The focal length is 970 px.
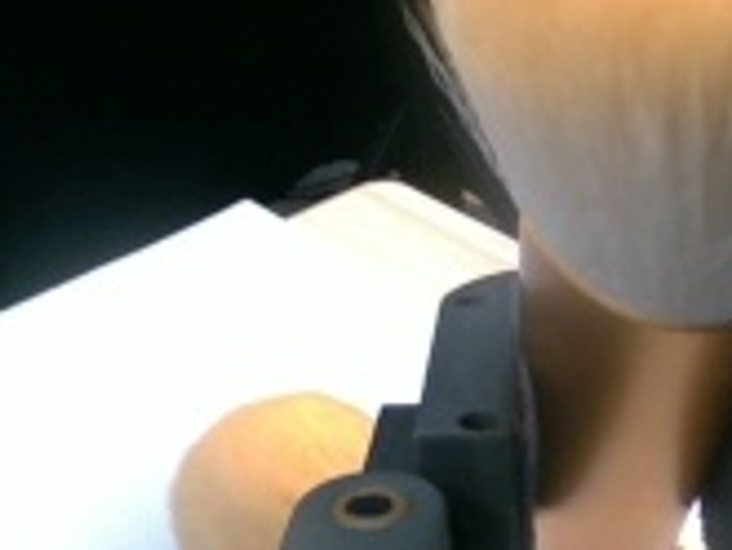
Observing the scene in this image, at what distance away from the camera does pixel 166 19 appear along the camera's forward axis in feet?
3.596

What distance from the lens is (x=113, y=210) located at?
1.106 m

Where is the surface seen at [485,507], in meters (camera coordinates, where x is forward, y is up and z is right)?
(0.079, -0.019, 0.010)

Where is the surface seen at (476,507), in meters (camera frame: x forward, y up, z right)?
(0.079, -0.019, 0.009)

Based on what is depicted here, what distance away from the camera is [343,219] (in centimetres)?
62.4

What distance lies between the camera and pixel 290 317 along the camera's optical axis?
1.674ft

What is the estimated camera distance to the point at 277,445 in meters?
0.174

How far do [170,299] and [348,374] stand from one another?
0.128m

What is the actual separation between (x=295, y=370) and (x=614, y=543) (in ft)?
1.225

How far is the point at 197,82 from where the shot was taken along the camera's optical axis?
3.729 ft

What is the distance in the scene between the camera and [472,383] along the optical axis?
86mm

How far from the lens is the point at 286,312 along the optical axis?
0.514 m
